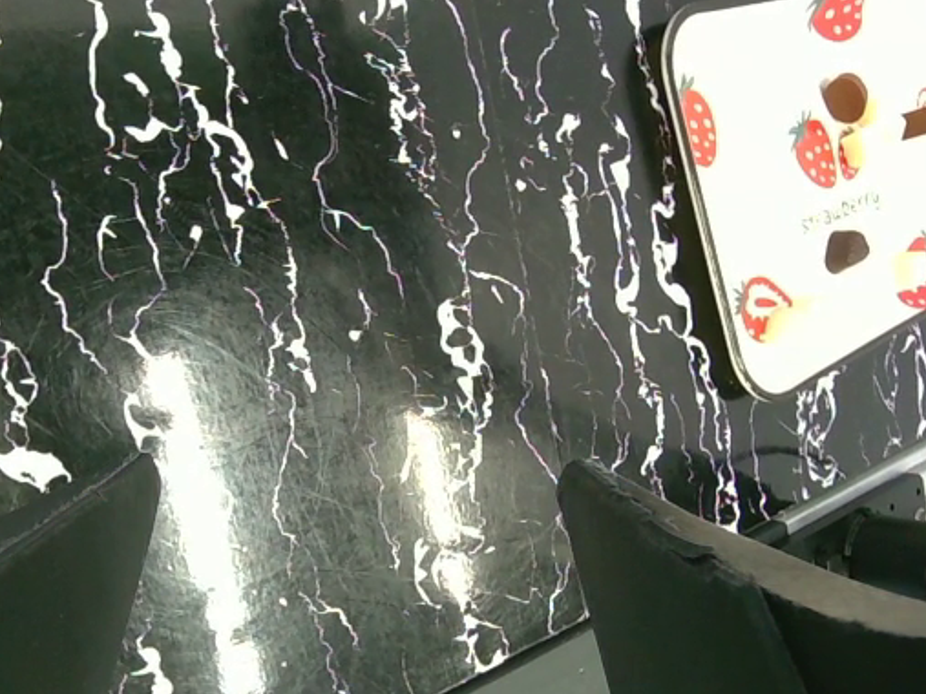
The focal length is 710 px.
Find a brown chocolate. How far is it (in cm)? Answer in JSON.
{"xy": [846, 94], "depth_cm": 54.0}
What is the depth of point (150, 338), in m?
0.311
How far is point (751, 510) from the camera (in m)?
0.495
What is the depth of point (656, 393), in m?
0.452
